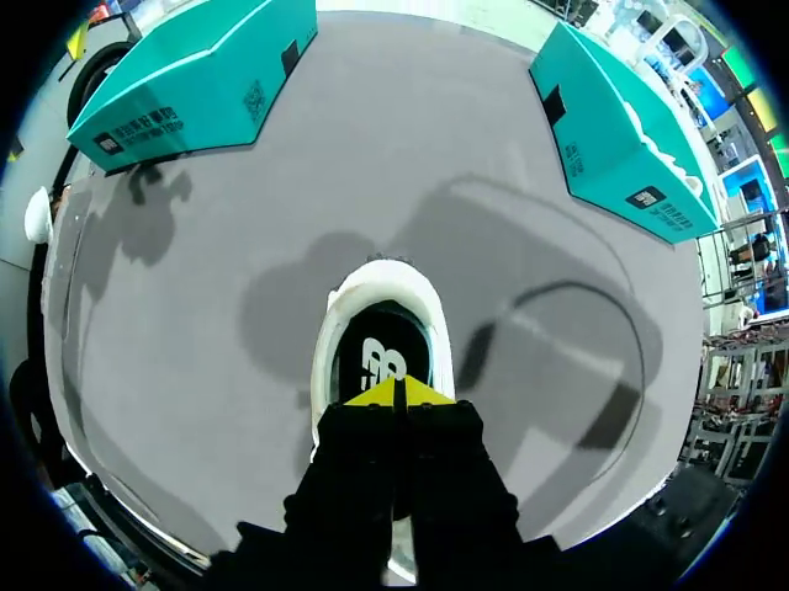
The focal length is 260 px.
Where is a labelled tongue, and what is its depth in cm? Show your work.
Location: (382, 345)
Edge pixels: (336, 358), (426, 338)
Apparent span = sqrt((426 - 336)^2 + (358 - 338)^2) = 92 px
Real span: about 5.2 cm
Depth = focal length * real span / apparent span = 260 * 5.2 / 92 = 14.7 cm
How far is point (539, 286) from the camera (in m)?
0.25
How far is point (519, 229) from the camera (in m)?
0.26
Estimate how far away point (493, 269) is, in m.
0.25
